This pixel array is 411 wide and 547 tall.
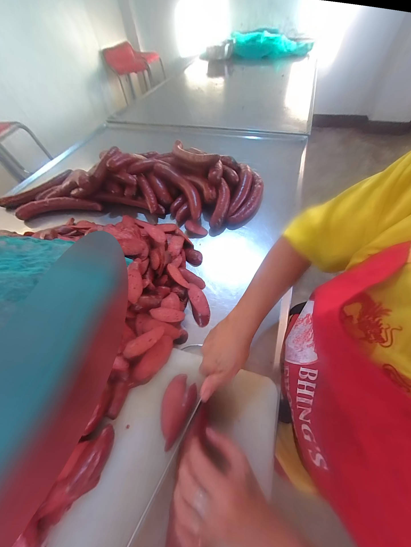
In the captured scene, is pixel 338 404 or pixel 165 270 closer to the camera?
pixel 338 404

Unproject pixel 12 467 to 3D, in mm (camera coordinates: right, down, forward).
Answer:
(-253, 253, 266)

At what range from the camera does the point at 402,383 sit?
145 millimetres

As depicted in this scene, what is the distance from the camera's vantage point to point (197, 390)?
1.077ft

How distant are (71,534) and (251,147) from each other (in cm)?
130.9

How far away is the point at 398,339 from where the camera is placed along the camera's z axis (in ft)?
0.503

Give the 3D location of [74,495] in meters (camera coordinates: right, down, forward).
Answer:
(-0.185, 0.314, 0.286)

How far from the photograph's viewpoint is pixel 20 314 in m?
0.307

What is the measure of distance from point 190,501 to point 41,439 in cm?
22.4

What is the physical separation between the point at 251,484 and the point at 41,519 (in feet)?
0.939

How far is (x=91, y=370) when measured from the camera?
0.333m

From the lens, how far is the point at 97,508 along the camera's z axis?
0.276m

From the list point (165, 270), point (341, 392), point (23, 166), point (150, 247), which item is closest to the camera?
point (341, 392)

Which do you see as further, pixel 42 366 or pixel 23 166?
pixel 23 166

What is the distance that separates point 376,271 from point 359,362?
85mm

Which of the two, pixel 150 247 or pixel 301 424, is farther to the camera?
pixel 150 247

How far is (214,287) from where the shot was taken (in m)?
0.478

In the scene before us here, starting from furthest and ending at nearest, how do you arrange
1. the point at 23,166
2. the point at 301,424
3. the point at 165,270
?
the point at 23,166, the point at 165,270, the point at 301,424

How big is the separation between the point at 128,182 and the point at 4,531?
2.364 ft

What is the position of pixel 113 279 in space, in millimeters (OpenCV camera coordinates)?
(-181, 10, 384)

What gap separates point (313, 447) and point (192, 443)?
0.153 metres

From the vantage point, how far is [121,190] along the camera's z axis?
2.117ft

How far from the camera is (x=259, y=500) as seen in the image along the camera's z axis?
233 millimetres
